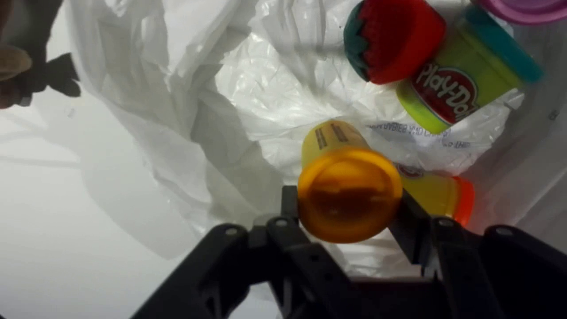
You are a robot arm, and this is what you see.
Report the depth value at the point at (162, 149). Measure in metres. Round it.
0.18
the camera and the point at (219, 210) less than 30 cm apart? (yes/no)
yes
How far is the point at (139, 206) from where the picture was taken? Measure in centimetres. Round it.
30
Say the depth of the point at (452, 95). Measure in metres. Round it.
0.16
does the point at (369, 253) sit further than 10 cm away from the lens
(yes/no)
yes
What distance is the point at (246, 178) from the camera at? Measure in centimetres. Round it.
25
